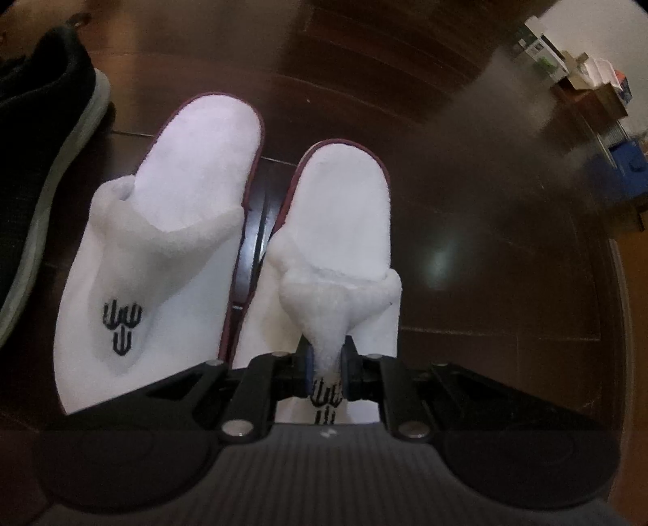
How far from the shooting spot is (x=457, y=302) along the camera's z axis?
0.249 metres

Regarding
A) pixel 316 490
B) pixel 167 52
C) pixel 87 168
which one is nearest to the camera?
pixel 316 490

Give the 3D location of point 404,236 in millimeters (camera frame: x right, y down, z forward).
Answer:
(63, -34, 248)

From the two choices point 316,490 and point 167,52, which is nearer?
point 316,490

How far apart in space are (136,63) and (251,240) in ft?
0.826

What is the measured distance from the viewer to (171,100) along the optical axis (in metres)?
0.209

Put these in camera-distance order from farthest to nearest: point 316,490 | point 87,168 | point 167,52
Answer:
point 167,52, point 87,168, point 316,490

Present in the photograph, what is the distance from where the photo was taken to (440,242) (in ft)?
0.858

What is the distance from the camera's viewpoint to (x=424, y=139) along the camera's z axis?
12.13 inches

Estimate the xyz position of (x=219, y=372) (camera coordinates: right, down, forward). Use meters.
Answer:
(-0.033, 0.029, 0.083)

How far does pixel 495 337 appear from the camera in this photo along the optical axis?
25.6 cm

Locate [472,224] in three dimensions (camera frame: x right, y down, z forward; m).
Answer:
(0.150, -0.054, 0.289)

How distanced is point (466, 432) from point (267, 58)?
14.37 inches

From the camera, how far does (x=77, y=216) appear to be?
155mm

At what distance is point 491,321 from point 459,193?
0.458 feet

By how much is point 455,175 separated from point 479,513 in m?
0.335

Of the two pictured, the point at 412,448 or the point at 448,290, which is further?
the point at 448,290

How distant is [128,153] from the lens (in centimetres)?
18.2

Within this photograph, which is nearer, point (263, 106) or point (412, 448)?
point (412, 448)

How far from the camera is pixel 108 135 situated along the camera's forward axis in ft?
0.585

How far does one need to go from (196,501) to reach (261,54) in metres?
0.373

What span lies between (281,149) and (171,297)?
15.1 cm

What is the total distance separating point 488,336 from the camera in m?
0.252
